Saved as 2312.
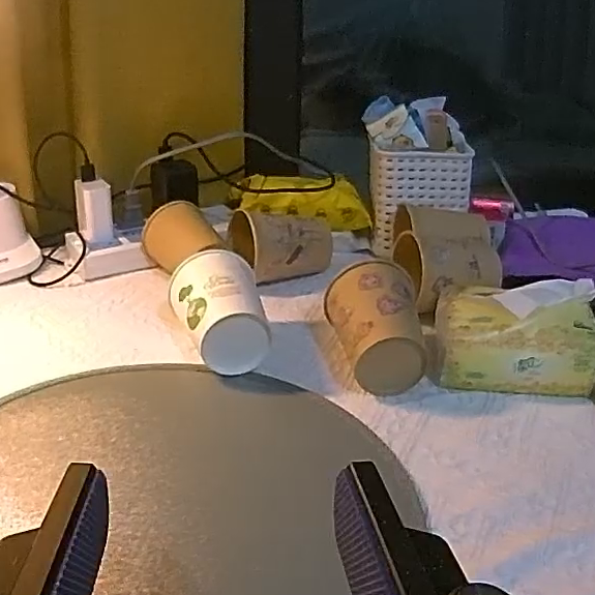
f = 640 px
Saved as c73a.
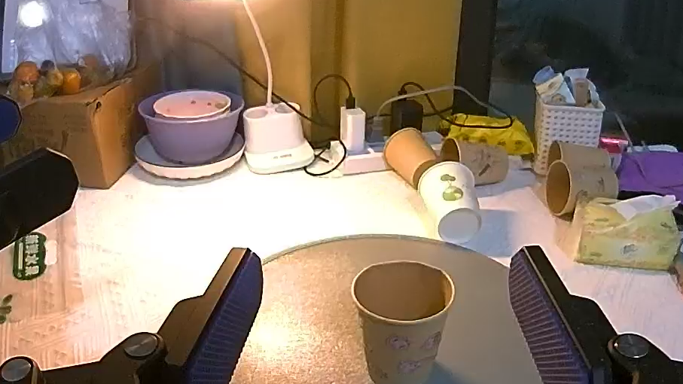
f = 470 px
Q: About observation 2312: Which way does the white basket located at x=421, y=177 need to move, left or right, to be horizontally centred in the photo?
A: left
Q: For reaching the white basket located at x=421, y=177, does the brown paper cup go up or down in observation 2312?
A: up
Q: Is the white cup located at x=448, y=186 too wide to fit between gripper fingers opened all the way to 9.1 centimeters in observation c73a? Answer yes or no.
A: no
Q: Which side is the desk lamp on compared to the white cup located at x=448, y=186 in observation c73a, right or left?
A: left
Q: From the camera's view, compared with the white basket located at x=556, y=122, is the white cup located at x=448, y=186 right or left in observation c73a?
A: left
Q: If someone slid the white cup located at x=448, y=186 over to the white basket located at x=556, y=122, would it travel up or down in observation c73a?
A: up
